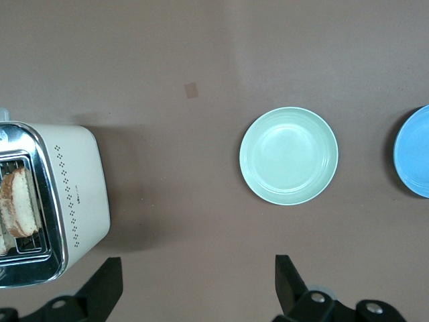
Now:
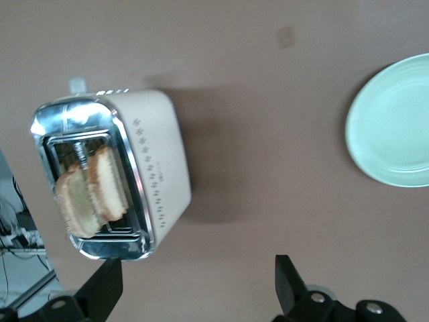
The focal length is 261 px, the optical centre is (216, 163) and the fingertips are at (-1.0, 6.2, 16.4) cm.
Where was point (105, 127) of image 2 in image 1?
[25, 150]
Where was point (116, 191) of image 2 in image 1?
[30, 209]
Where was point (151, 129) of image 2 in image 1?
[71, 155]
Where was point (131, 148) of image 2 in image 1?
[49, 170]
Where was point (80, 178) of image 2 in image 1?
out of view
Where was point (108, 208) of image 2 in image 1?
[19, 223]
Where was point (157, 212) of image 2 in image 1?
[71, 231]
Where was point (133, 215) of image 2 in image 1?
[45, 234]
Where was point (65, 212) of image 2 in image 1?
out of view
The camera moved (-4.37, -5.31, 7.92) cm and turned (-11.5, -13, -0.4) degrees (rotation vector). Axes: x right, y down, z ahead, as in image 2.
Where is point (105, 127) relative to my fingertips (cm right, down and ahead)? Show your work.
Same point in image 1: (25, 150)
Lens distortion: small
Without the rotation = (25, 150) rotated by (11.5, 13, 0.4) degrees = (101, 100)
Parallax in y = 100 - 127 = -27 px
Pixels from centre = 100 - 163 = -63 px
Depth = (focal length × move down - pixels from centre × move ahead) / parallax = (261 × (-5.31) - (-63) × 7.92) / (-27) = (-1385.91 - (-498.96)) / (-27) = -886.95 / (-27) = 32.9 cm
Right of the camera ≈ -14.2 cm
Down from the camera ≈ -4.7 cm
From the fingertips = (right, down, depth) - fingertips = (-14.2, -4.7, 32.9) - (-1.0, 6.2, 16.4) = (-13.2, -10.9, 16.5) cm
Would the fingertips close on that exact spot? no
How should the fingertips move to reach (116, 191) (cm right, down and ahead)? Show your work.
Same point in image 1: (30, 209)
Lens distortion: small
Without the rotation = (30, 209) rotated by (11.5, 13, 0.4) degrees = (110, 153)
Parallax in y = 153 - 191 = -38 px
Pixels from centre = 153 - 163 = -10 px
Depth = (focal length × move down - pixels from centre × move ahead) / parallax = (261 × (-5.31) - (-10) × 7.92) / (-38) = (-1385.91 - (-79.2)) / (-38) = -1306.71 / (-38) = 34.4 cm
Right of the camera ≈ -13.4 cm
Down from the camera ≈ 3.7 cm
From the fingertips = (right, down, depth) - fingertips = (-13.4, 3.7, 34.4) - (-1.0, 6.2, 16.4) = (-12.4, -2.5, 18.0) cm
Would the fingertips close on that exact spot? no
